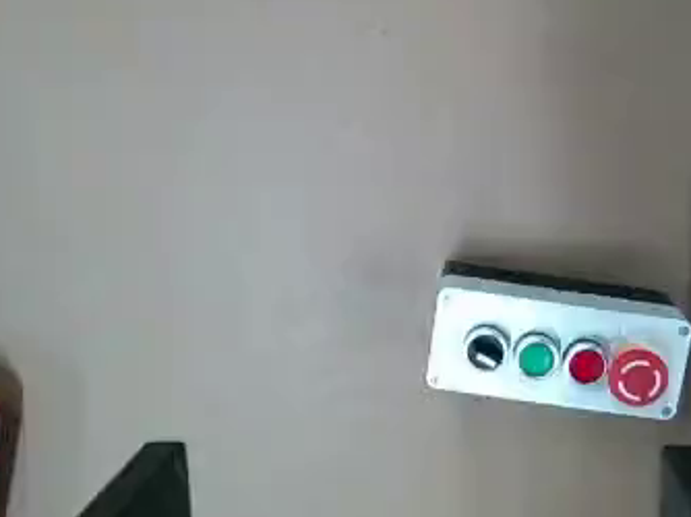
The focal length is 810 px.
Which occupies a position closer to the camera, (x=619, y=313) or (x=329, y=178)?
(x=619, y=313)

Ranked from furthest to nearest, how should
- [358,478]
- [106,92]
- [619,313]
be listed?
[358,478] → [106,92] → [619,313]

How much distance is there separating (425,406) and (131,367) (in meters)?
0.224

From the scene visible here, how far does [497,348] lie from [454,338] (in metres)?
0.030

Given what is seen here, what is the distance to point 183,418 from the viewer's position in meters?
0.650

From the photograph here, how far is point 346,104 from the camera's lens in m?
0.569

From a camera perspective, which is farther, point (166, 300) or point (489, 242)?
point (166, 300)

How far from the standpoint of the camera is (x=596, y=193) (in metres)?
0.558

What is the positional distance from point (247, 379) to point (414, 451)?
0.456 feet

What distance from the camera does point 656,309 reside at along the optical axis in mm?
525

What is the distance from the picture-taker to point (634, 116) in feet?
1.770

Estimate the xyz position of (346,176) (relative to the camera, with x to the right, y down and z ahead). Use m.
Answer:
(0.002, -0.059, 0.582)

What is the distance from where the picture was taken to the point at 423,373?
0.612m

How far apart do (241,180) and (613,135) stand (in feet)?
0.883

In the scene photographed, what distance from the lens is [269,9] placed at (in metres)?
0.560

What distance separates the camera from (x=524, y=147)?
557mm

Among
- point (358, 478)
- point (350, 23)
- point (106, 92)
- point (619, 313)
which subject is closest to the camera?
point (619, 313)

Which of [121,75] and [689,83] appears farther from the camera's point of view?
[121,75]

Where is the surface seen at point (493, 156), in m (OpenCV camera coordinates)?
(0.105, -0.073, 0.562)

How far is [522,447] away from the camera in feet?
2.021

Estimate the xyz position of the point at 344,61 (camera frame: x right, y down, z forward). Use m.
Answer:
(0.000, -0.138, 0.561)

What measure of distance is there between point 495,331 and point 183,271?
0.239m

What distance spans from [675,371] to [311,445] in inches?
11.09
